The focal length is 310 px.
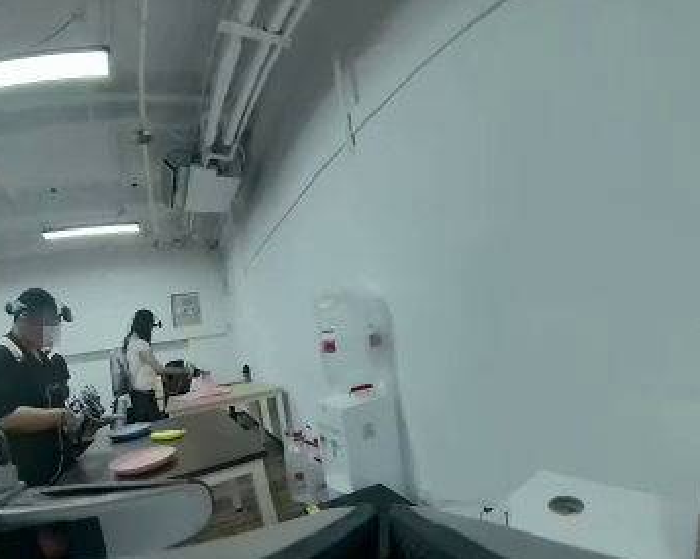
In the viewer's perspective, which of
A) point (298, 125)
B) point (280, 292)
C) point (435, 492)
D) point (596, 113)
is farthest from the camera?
point (280, 292)

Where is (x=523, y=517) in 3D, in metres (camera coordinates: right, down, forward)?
(0.304, 0.405, 0.383)

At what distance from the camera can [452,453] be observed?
1002 millimetres

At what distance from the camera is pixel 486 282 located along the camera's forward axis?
912mm

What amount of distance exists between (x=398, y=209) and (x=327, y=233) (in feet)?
2.159

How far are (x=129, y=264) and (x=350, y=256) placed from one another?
182.52 inches

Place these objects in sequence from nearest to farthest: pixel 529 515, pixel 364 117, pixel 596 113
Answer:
pixel 529 515
pixel 596 113
pixel 364 117

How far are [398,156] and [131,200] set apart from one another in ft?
14.054

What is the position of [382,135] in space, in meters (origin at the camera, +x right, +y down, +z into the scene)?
(0.137, -0.656, 1.385)

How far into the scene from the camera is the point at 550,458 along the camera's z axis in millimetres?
671

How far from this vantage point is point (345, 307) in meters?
1.340

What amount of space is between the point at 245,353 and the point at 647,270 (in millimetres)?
4295

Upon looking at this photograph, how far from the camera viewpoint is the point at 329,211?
1832 millimetres

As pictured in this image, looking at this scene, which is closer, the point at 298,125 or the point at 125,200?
the point at 298,125

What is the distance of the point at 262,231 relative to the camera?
10.143 ft

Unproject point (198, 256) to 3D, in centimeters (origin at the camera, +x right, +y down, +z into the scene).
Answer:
(-258.1, -46.9, 518.0)

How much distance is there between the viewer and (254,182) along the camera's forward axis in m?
3.388

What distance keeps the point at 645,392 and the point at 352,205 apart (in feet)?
4.741

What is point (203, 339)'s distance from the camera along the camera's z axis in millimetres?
4951

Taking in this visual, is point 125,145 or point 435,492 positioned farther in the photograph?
point 125,145

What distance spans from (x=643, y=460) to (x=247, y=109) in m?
2.701

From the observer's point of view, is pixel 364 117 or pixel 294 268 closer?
pixel 364 117

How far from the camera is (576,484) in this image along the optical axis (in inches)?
16.90
